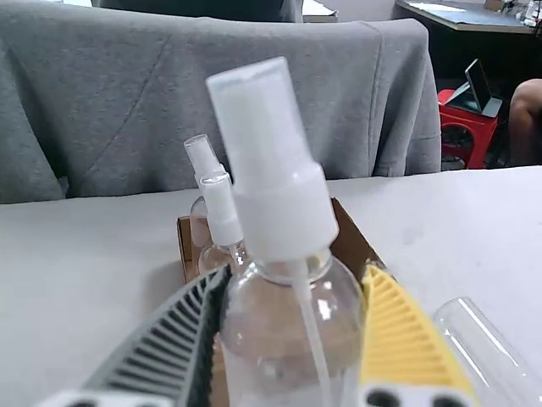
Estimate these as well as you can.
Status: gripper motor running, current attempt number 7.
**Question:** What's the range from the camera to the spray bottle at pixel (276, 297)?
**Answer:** 104 millimetres

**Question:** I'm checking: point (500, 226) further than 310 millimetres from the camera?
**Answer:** yes

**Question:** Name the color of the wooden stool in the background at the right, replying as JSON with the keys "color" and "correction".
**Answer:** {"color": "red", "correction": "The stool looks like plastic, not wood."}

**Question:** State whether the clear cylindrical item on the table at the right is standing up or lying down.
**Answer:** Lying down

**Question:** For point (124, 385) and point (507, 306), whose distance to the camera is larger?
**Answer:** point (507, 306)

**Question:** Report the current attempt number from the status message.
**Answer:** The current attempt number is 7.

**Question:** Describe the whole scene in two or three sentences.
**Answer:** A gripper with one dark finger and one yellow finger is around a clear bottle with a white top, above a white table. More bottles with white tops stand behind it by a brown cardboard box, and a clear cylindrical item lies to the right. In the background are a chair draped in gray fabric, a red stool with a tablet-like device on it, and part of a person's bare leg.

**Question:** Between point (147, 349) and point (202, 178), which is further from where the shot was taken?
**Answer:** point (202, 178)

